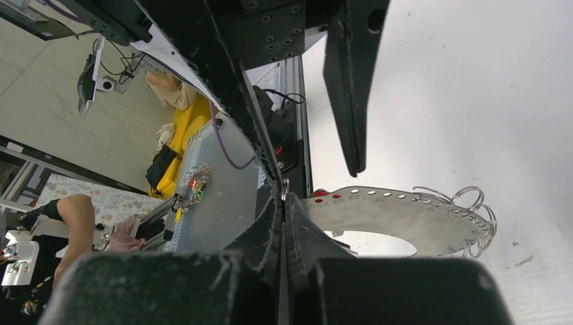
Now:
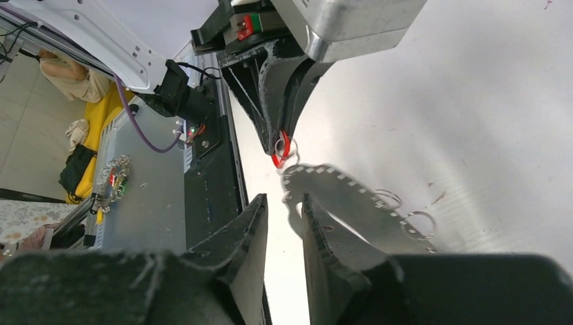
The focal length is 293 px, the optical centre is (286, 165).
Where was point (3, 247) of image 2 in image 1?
[103, 228]
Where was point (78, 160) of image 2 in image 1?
[163, 159]
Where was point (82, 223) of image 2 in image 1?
[163, 218]
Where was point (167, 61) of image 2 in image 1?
[254, 87]
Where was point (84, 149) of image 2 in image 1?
[169, 150]
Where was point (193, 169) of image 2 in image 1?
[266, 186]
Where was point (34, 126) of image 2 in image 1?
[133, 126]
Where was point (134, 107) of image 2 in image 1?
[219, 121]
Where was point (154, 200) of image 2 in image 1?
[227, 209]
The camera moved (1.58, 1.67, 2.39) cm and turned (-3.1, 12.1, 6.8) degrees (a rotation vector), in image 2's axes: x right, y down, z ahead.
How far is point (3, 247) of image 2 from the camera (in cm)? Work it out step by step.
In image 1: (103, 228)
Lens distortion: small
Without the rotation = (103, 228) rotated by (3.1, -12.1, -6.8) degrees = (16, 250)
Parallax in x = 16 - 3 = 13 px
Pixels from centre = 16 - 286 = -270 px
Depth = (focal length * move right - pixels from centre * move ahead) / parallax = (293 * 1.58 - (-270) * 2.39) / 13 = (462.94 - (-645.3)) / 13 = 1108.24 / 13 = 85.2 cm
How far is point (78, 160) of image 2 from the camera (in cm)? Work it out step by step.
In image 1: (163, 159)
Lens distortion: small
Without the rotation = (163, 159) rotated by (3.1, -12.1, -6.8) degrees = (81, 162)
Parallax in x = 81 - 78 = 3 px, too small to triangulate
Depth ≈ 225.8 cm
